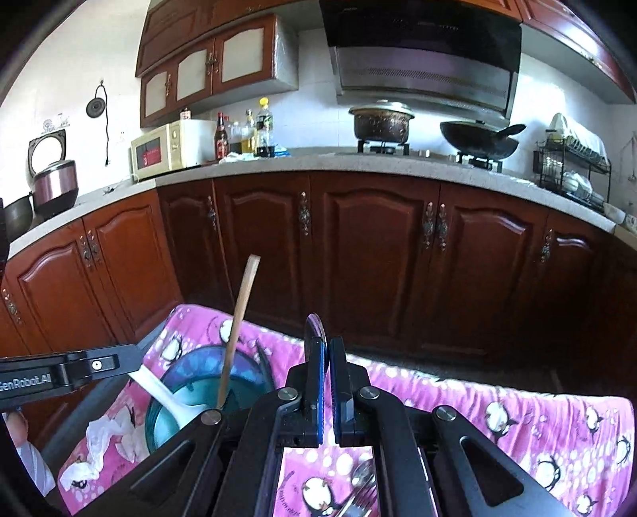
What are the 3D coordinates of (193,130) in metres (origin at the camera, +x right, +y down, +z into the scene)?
(-0.701, -0.839, 1.026)

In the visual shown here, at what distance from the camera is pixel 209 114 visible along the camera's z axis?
1211mm

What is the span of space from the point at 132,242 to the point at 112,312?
1.097 feet

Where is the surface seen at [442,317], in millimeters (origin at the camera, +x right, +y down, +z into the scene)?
(443, 127, 819)

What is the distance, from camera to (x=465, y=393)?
0.232m

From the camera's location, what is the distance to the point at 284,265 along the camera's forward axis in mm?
927

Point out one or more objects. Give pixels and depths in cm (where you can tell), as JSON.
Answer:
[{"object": "blue bowl", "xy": [175, 374], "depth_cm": 18.2}, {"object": "white spoon", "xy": [167, 394]}, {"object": "wooden stick", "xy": [239, 318], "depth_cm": 18.7}, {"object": "crumpled white tissue", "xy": [100, 438]}, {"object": "pink cloth", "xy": [498, 410], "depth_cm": 20.4}, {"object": "metal spoon", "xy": [313, 330]}]

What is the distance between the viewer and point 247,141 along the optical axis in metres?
0.989

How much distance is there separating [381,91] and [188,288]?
1427 millimetres

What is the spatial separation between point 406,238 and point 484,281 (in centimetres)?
31.8

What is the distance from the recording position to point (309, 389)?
0.271ft

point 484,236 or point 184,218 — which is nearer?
point 484,236

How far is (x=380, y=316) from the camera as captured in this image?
2.975ft

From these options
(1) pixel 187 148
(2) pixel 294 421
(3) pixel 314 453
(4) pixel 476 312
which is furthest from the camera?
(1) pixel 187 148

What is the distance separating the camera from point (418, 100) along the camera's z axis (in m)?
0.868

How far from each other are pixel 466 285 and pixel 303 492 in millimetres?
776

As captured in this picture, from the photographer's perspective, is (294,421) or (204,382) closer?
(294,421)

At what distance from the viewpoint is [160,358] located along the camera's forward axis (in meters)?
0.321
